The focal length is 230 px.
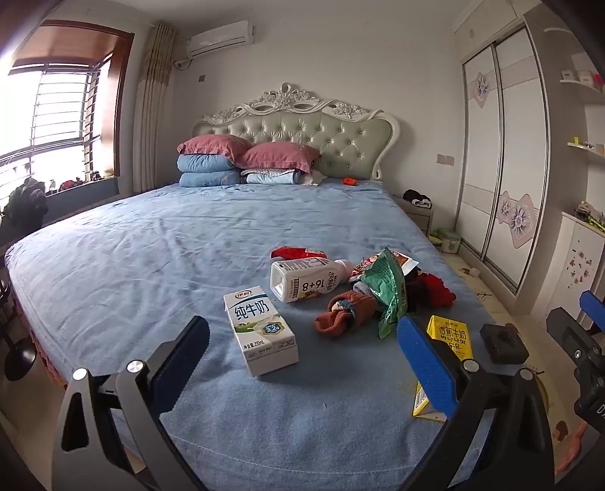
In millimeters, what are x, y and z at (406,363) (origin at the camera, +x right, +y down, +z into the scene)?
(112, 122, 216)

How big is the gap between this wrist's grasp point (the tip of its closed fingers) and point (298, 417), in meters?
0.111

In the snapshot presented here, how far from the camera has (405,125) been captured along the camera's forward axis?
72.57 inches

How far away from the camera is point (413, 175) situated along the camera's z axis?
6.625 feet

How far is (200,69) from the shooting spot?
1.914m

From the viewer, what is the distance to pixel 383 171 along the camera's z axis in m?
2.067

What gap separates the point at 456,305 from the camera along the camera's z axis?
0.326 m

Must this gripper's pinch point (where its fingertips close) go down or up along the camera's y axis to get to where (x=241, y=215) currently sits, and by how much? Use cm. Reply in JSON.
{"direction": "up", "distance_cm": 16.7}

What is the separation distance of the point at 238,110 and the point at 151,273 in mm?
2248

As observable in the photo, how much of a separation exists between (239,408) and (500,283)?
5.870ft

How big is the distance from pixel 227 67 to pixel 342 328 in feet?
9.348

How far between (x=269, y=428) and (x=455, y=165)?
2.543 m

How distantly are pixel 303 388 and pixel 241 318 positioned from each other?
99mm

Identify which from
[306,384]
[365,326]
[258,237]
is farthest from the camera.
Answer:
[258,237]

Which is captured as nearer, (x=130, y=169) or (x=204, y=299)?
(x=204, y=299)

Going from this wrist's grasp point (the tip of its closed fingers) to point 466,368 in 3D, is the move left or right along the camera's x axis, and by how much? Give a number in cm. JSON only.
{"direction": "right", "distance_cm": 5.9}

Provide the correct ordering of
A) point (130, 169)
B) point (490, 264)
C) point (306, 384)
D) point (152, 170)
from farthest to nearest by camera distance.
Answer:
point (152, 170) > point (130, 169) > point (490, 264) > point (306, 384)

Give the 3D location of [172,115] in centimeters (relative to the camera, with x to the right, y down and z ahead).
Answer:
(-160.2, -168.1, 215.0)

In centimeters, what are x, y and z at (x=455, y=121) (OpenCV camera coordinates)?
(152.8, -132.4, 168.8)

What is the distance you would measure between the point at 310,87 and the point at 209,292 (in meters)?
2.276

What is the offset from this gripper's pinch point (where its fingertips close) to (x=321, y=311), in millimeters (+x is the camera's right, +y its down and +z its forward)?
(25, 46, 185)

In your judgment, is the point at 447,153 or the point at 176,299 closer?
the point at 176,299

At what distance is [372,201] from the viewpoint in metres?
1.174

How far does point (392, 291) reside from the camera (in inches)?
10.71

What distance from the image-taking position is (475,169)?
5.363 ft

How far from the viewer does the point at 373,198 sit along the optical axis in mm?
1260

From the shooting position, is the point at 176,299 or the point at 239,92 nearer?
the point at 176,299
